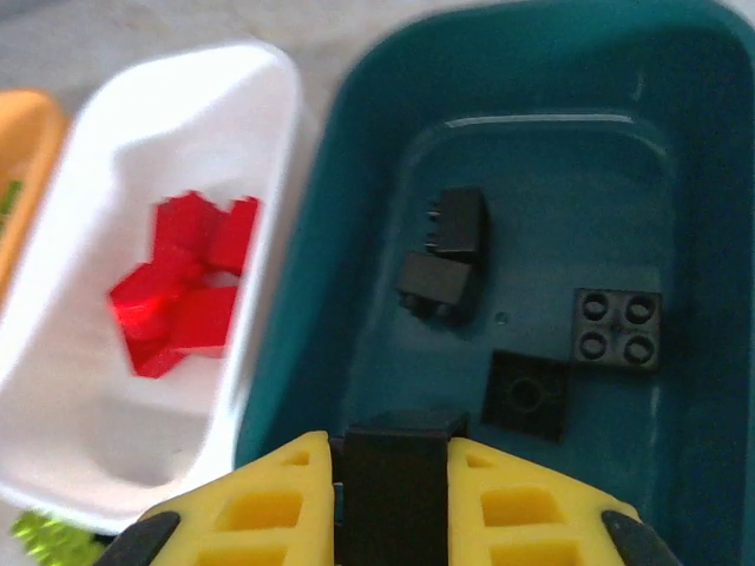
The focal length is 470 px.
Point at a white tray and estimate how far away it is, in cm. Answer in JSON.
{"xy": [100, 442], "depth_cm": 27.6}
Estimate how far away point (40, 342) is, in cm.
26.5
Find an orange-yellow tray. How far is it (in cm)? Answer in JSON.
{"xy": [32, 120], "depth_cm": 34.8}
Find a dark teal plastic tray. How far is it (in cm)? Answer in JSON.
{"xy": [596, 118], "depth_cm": 22.3}
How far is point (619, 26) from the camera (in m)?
0.180
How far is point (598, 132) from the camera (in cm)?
22.2
